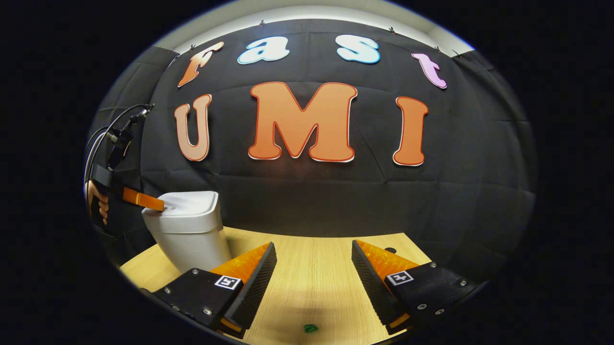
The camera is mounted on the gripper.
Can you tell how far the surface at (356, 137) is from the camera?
Somewhere near 0.512 m.
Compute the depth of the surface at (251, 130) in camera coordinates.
Depth: 0.506 m.
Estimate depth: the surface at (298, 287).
Roughly 0.350 m.
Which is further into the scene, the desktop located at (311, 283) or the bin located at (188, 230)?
The desktop, by depth.
